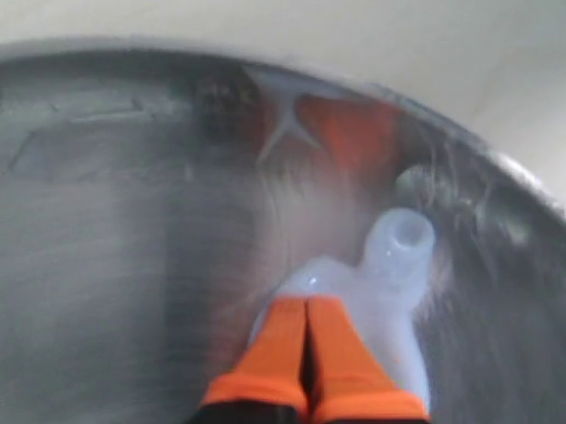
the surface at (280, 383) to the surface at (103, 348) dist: 5.7 centimeters
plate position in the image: (77, 287)
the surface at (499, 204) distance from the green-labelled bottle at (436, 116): not in this picture
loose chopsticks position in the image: no loose chopsticks in view
